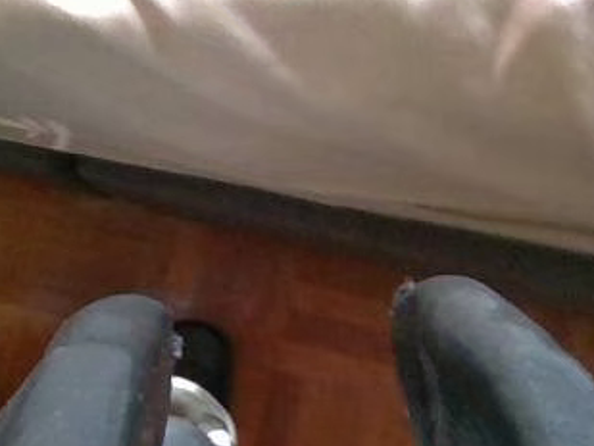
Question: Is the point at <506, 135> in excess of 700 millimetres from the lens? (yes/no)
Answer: No.

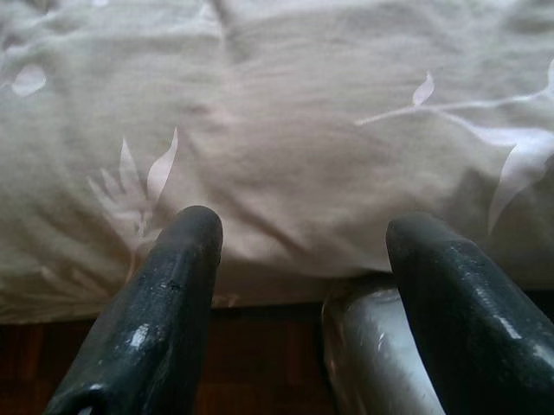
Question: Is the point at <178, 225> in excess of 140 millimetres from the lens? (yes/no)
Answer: No.

